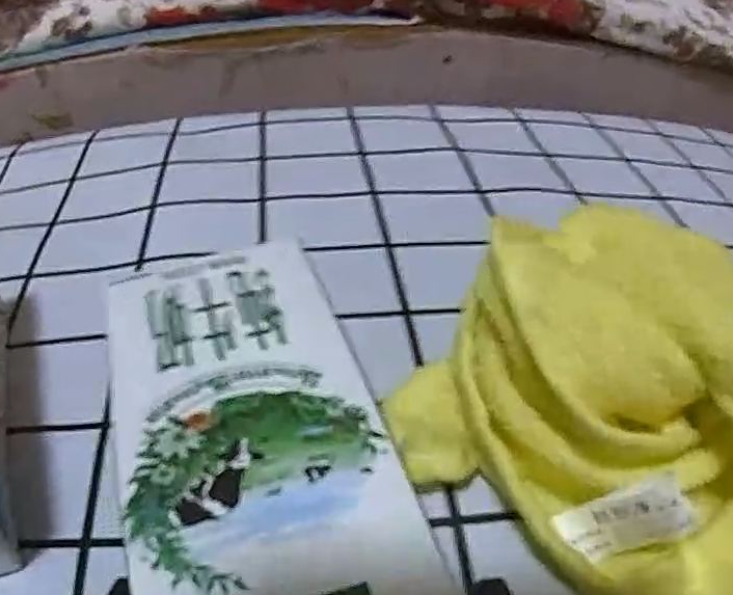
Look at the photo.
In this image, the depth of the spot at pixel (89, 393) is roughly 6.8 in.
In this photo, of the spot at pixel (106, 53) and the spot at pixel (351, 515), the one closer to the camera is the spot at pixel (351, 515).
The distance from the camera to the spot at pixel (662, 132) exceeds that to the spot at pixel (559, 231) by 8.1 in.
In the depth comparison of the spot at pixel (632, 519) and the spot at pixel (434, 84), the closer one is the spot at pixel (632, 519).
